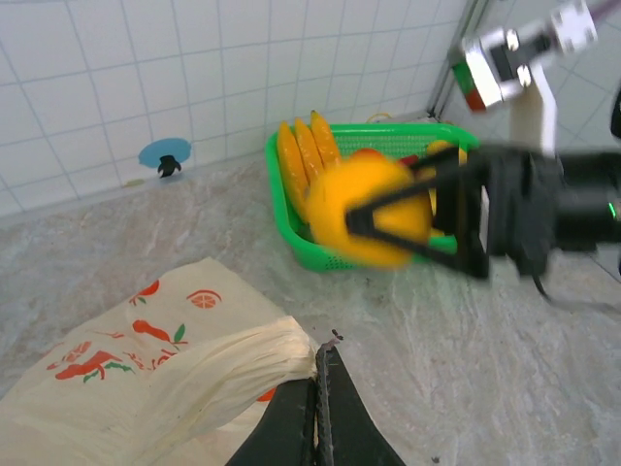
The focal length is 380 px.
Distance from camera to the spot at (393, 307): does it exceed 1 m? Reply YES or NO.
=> NO
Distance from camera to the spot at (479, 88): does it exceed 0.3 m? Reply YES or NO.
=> NO
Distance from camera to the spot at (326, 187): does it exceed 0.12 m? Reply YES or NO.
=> YES
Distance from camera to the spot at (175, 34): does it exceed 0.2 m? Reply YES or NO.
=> YES
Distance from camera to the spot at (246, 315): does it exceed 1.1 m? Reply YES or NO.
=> NO
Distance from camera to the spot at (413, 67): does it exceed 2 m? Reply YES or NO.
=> NO
